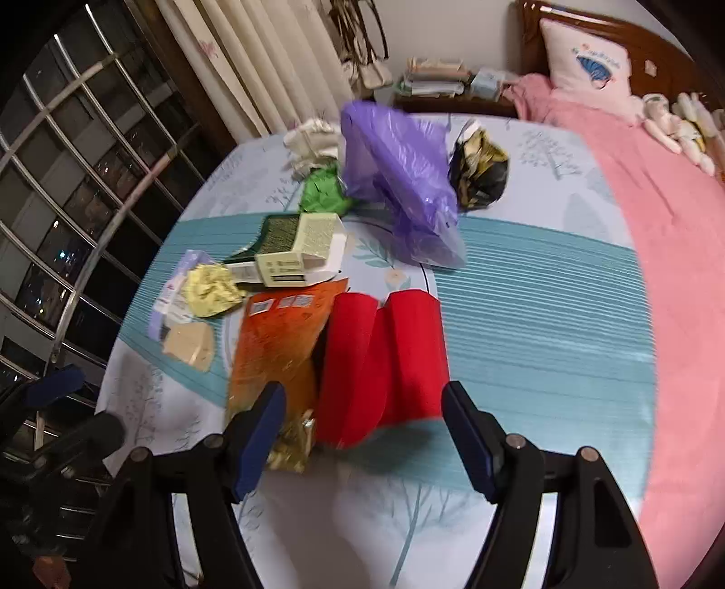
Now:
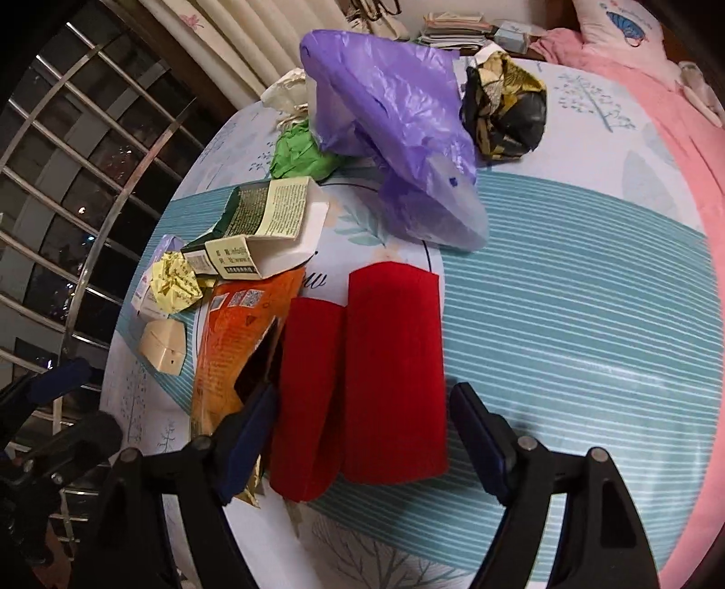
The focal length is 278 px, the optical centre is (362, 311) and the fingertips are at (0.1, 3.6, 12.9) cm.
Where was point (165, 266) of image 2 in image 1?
[204, 274]
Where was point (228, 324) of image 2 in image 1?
[281, 320]
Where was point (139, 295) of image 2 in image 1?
[165, 301]
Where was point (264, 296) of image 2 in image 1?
[315, 299]
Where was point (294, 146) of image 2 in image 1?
[322, 188]
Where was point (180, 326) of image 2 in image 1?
[209, 329]
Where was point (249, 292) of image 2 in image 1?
[299, 297]
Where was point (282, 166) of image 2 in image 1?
[311, 203]
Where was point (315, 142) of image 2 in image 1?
[340, 187]
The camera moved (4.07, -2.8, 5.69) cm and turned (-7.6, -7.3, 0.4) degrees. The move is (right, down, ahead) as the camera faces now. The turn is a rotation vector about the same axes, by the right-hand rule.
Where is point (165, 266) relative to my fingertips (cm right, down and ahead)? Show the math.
Match in image 1: (204, 274)
Lens distortion: too large to triangulate
Estimated depth ~ 18.1 cm
Right of the camera ~ -16.0 cm
Down from the camera ~ -3.6 cm
Offset = (right, down, depth) - fingertips = (-16.0, -3.6, 18.1) - (0.1, 3.6, 12.9) = (-16.1, -7.2, 5.2) cm
Would the fingertips close on that exact spot? no
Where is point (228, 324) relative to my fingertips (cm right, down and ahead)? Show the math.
Match in image 1: (281, 320)
Lens distortion: too large to triangulate
Estimated depth ~ 15.3 cm
Right of the camera ~ -8.1 cm
Down from the camera ~ 0.8 cm
Offset = (right, down, depth) - fingertips = (-8.1, 0.8, 15.3) - (0.1, 3.6, 12.9) = (-8.2, -2.8, 2.4) cm
Would the fingertips close on that exact spot? no
